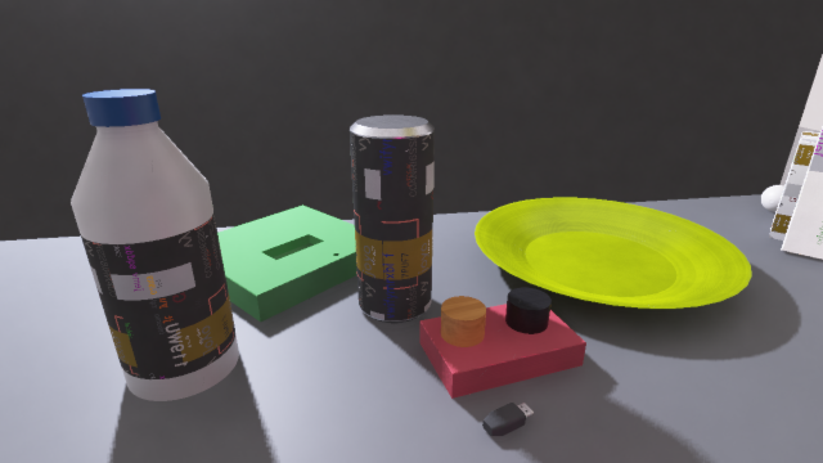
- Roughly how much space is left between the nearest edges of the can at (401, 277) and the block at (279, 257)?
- approximately 2.9 centimetres
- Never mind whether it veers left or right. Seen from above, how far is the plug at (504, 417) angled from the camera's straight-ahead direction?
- approximately 61 degrees
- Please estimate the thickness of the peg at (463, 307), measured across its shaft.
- approximately 2.6 centimetres
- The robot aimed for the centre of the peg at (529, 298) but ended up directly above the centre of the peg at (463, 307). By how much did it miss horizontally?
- approximately 4.4 centimetres
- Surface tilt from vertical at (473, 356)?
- approximately 90 degrees
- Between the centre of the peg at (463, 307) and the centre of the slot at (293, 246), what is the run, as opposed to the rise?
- approximately 17.2 centimetres
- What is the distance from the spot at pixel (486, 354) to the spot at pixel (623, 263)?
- approximately 19.4 centimetres
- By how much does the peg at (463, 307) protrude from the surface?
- approximately 1.8 centimetres
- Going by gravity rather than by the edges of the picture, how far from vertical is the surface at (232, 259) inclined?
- approximately 90 degrees
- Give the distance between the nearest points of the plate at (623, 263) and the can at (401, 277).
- approximately 5.2 centimetres
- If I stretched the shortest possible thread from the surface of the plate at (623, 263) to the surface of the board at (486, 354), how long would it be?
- approximately 0.8 centimetres
